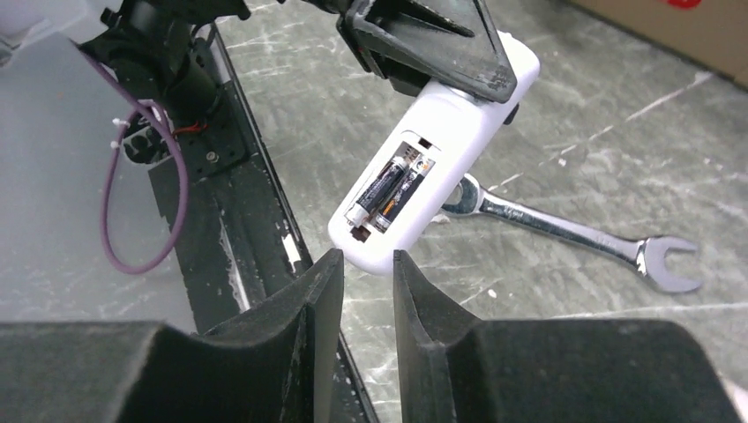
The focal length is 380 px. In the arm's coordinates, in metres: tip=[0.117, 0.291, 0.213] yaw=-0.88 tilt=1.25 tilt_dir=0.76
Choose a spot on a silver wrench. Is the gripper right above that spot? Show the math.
Silver wrench: at (639, 253)
Where the gripper would land: (418, 313)
Error right in the picture ≈ 0.186 m
Error up in the picture ≈ 0.045 m
Picture right, in the arm's axes = (cos(yaw), sin(yaw)) = (cos(-0.88), sin(-0.88)) = (0.637, -0.771)
Picture up, in the arm's axes = (-sin(yaw), cos(yaw)) = (0.771, 0.637)
Move = error right × picture right + error up × picture up = 0.186 × (0.637, -0.771) + 0.045 × (0.771, 0.637) = (0.153, -0.115) m
New position = tip + move = (0.117, 0.291) + (0.153, -0.115) = (0.270, 0.176) m
Length of the move = √(0.153² + (-0.115)²) = 0.191 m
Lined up (within 0.02 m)? 0.191 ≥ 0.02, so no
